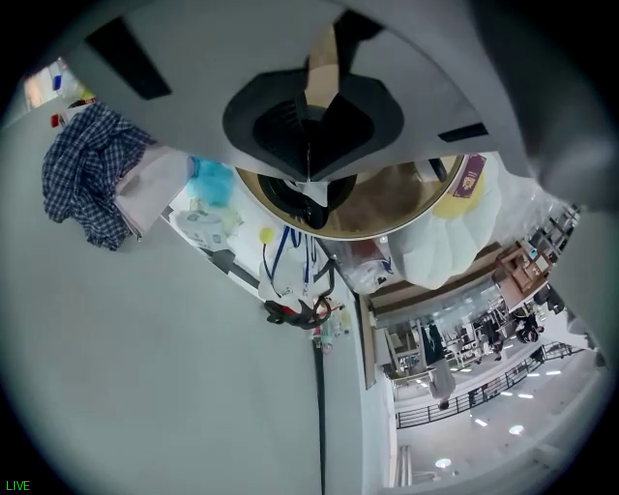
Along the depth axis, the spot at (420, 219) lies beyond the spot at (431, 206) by 15 cm.
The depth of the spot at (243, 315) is 50 cm.
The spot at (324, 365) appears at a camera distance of 87 cm.
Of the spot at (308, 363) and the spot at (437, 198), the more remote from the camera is the spot at (308, 363).
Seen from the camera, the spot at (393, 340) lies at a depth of 221 cm.
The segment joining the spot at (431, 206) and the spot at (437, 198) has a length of 3 cm.
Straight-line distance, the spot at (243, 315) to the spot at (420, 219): 78 cm.
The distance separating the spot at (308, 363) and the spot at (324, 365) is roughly 20 cm.
